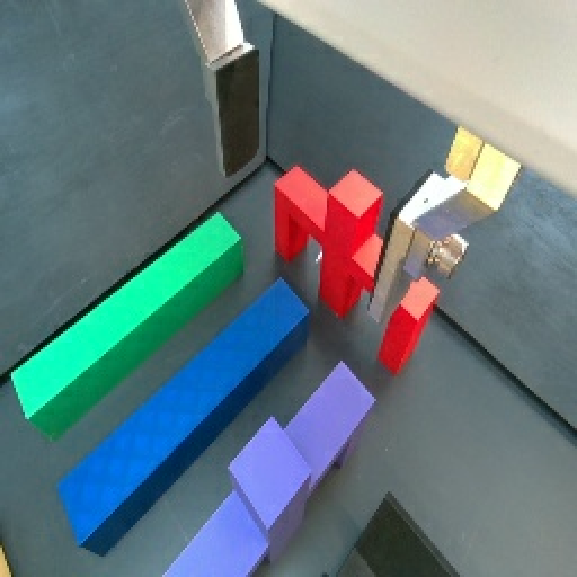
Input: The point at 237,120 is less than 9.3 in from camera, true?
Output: Yes.
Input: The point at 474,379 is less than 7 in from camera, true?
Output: No.
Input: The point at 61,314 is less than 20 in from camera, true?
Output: Yes.
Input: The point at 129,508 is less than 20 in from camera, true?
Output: Yes.
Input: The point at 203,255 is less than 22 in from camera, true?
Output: Yes.
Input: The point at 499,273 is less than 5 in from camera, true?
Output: No.
